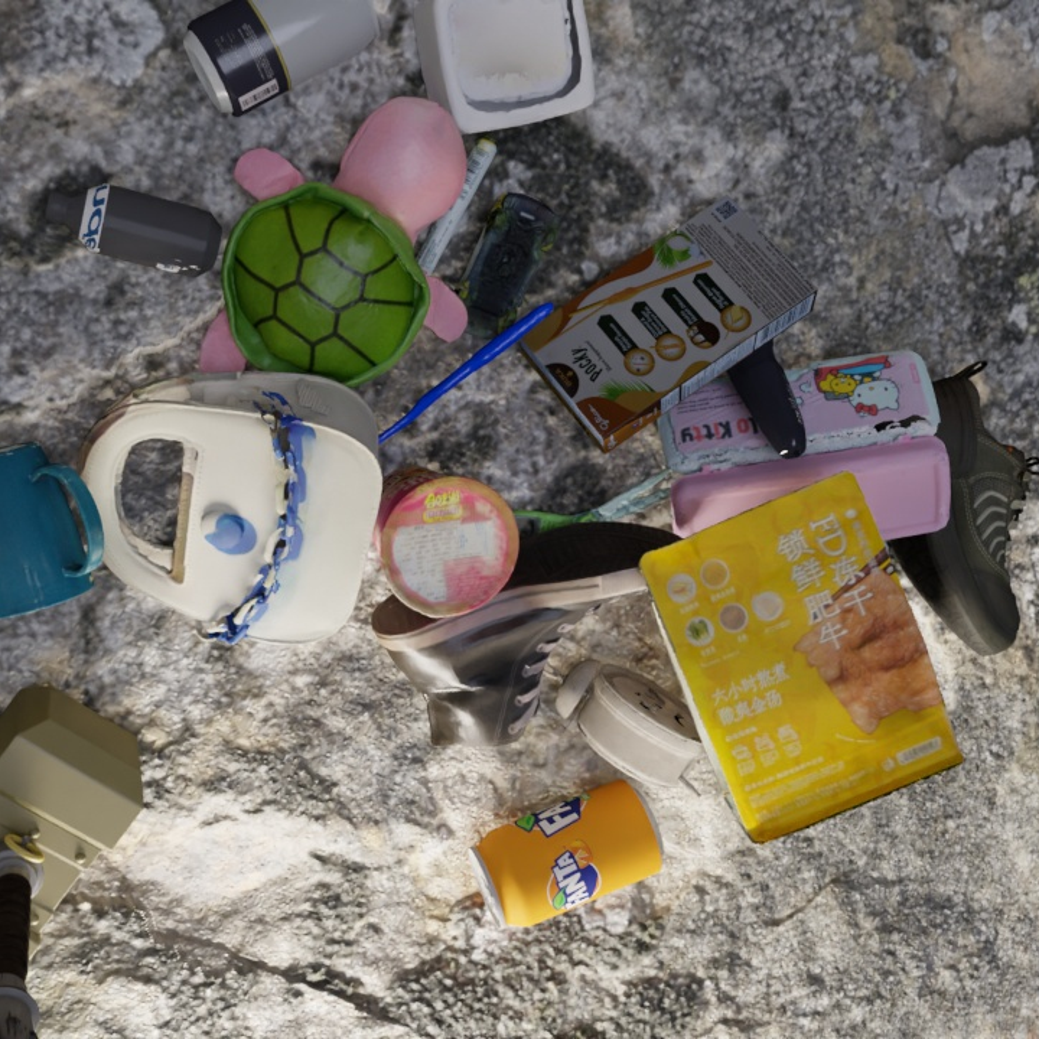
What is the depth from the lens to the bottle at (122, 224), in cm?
86.3
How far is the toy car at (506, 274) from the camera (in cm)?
94.0
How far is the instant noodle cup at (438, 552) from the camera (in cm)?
93.5
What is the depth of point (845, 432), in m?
0.94
